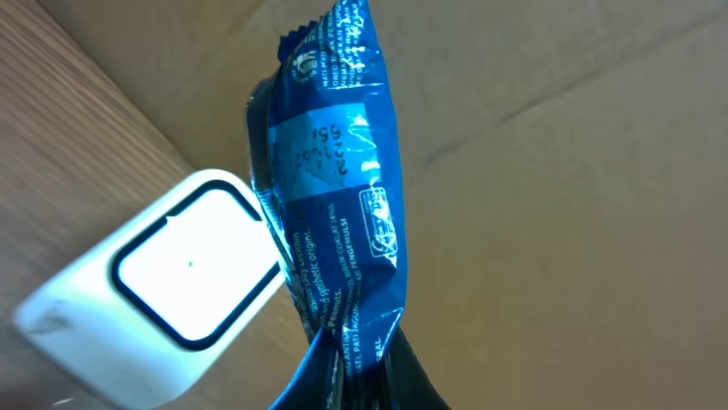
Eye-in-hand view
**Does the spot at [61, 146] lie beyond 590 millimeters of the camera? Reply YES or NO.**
NO

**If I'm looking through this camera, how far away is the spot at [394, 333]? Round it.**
8 centimeters

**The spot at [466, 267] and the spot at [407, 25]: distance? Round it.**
18 centimeters

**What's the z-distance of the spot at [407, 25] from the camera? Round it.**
21 centimeters

